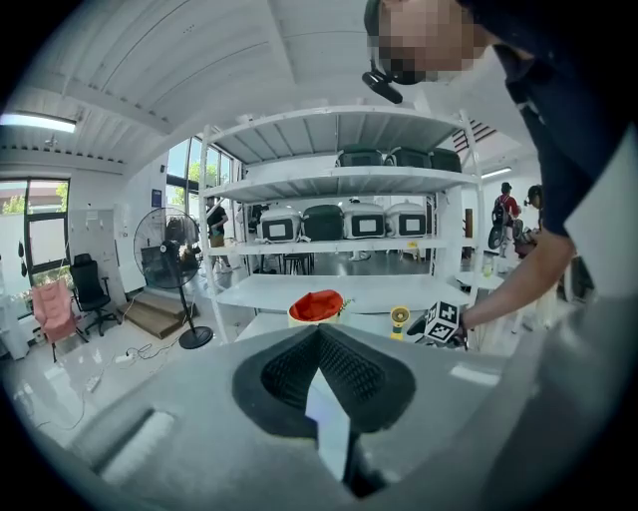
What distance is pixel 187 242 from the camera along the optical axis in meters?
3.523

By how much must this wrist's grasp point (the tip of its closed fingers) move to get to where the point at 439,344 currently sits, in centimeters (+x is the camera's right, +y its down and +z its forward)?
(31.4, 19.2, 18.7)

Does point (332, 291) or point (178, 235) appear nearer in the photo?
point (332, 291)

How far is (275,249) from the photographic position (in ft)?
2.877

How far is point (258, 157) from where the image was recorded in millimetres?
1276

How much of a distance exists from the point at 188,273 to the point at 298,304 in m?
4.133

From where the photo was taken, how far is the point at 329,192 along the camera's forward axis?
127.5 centimetres

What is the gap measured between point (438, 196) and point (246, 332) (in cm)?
232.7

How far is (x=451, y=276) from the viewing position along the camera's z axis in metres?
1.150

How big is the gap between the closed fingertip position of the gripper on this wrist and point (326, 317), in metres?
0.374

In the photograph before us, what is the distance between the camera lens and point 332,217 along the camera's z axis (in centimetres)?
99.8

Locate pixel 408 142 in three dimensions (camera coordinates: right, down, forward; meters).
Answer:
(0.801, -0.973, 1.035)

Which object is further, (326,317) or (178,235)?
(178,235)

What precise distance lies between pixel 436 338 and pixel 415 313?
2.297 ft

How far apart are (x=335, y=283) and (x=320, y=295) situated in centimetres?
71.2

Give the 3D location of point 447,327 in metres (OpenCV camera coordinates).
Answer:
(0.309, 0.181, 0.271)

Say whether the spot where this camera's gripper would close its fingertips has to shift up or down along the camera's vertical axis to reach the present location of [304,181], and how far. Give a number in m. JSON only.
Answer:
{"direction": "up", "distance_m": 0.517}

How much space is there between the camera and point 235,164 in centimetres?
535.3

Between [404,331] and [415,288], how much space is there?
0.593 meters

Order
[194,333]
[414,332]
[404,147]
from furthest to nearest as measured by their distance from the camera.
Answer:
[194,333]
[404,147]
[414,332]

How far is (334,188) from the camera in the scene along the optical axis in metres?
1.147

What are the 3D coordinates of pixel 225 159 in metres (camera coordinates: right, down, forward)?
(-3.942, -4.014, 5.293)

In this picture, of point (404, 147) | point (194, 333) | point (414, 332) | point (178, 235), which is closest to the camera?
point (414, 332)

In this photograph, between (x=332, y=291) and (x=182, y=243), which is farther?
(x=182, y=243)

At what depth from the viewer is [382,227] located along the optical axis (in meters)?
1.006

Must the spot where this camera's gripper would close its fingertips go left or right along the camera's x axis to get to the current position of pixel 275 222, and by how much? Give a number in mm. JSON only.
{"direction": "left", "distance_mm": 297}

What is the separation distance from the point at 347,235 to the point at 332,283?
0.469m
